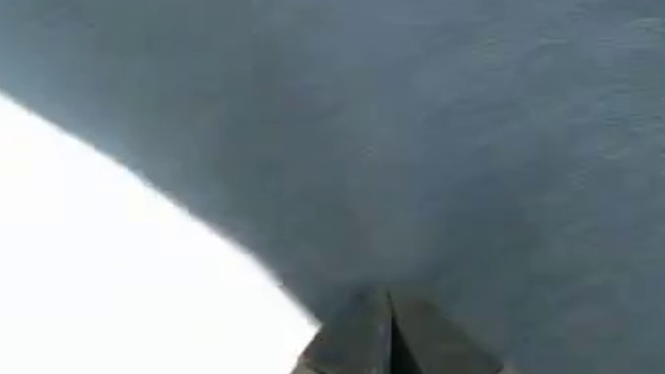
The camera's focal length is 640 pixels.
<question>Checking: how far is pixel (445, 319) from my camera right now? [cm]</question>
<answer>8.8 cm.</answer>
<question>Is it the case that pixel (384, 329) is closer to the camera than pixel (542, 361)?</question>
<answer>Yes.</answer>
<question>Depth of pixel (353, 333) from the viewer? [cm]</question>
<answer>8.3 cm.</answer>
